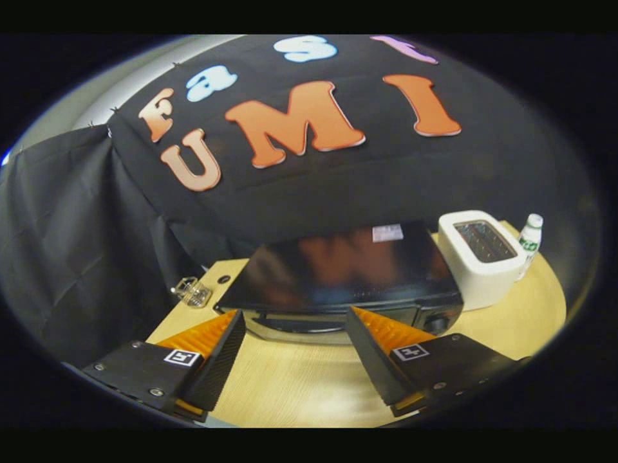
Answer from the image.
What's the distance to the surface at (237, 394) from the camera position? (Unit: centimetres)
It's roughly 29.5 centimetres from the lens.
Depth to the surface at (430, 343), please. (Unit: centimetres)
7.5 centimetres.
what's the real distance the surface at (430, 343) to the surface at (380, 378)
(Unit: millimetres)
approx 31 millimetres
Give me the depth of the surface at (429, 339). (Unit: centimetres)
Close to 8.7 centimetres.
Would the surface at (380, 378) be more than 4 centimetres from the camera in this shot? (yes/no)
Yes.
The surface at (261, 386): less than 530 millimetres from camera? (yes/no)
Yes.
